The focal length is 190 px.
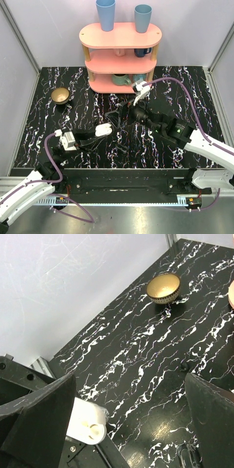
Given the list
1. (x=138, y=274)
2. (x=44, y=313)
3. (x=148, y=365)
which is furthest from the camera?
(x=138, y=274)

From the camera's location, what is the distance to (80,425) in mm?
185

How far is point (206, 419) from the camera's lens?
10.2 cm

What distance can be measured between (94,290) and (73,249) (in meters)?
0.157

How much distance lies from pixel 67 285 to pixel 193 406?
64.1cm

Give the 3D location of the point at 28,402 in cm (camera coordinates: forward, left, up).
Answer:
(9.3, 4.2, -2.4)

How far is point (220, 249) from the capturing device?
0.643m

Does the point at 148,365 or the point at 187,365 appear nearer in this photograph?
the point at 187,365

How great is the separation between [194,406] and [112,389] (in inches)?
16.93

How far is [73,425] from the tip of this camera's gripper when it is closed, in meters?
0.083

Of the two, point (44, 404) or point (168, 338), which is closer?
point (44, 404)

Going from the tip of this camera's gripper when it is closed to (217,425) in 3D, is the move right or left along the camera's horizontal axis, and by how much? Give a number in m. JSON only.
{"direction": "right", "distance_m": 0.039}

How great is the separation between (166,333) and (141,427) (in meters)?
0.274

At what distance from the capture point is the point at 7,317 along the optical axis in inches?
24.36

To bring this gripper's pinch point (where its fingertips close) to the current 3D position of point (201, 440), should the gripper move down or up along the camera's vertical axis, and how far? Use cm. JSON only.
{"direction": "down", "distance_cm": 3.3}

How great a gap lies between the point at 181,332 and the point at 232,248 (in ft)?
1.229

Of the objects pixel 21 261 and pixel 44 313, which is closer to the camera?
pixel 21 261

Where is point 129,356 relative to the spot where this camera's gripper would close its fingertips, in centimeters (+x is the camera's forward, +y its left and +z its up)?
(42.7, -2.7, 0.4)

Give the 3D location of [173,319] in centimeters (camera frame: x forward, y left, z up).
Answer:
(57.5, -17.3, 9.5)

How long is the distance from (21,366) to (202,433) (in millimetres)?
201

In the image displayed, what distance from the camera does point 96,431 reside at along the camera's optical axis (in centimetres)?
18.3

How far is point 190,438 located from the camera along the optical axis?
39.4 cm

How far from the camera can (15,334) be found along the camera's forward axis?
0.660 m

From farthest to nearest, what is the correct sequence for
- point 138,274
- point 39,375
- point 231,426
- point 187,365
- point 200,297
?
point 138,274 > point 200,297 > point 187,365 > point 39,375 > point 231,426

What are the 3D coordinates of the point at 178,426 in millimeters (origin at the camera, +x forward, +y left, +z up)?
(416, -138, -170)

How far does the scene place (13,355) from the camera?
69.4 centimetres

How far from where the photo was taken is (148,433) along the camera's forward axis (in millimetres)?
437
